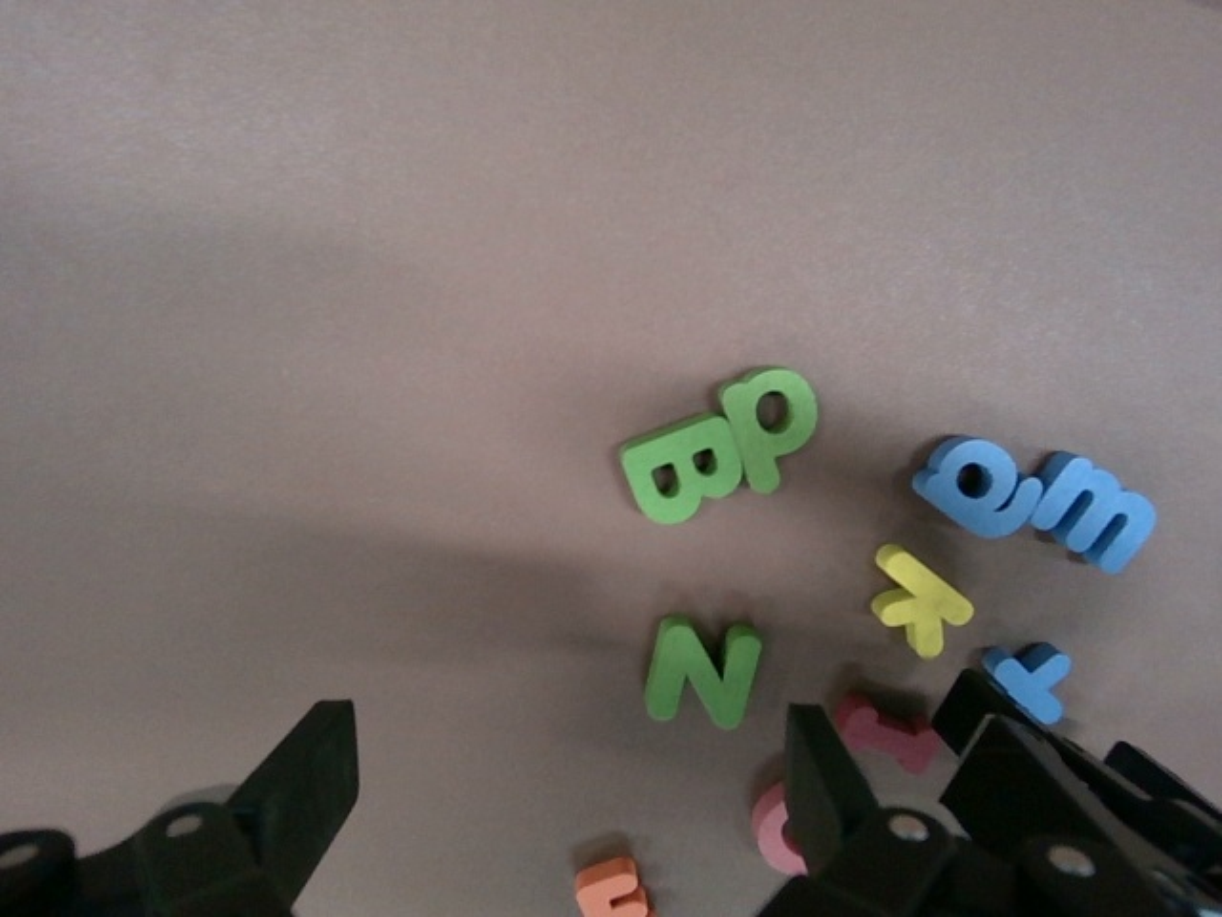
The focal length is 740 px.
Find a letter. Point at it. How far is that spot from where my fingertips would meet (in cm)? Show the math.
Where the fingertips would meet: at (570, 746), depth ≈ 16.4 cm
Letter: at (995, 507), depth ≈ 21.2 cm
Ahead = object depth - fingertip depth = 21.2 - 16.4 = 4.8 cm
Right of the fingertips ≈ 11.9 cm
Down from the fingertips ≈ -5.1 cm
Distance = sqrt(ahead^2 + right^2 + down^2) = sqrt(4.8^2 + 11.9^2 + (-5.1)^2) = 13.8 cm
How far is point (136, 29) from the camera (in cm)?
17.6
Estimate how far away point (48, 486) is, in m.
0.200
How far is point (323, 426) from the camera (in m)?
0.201
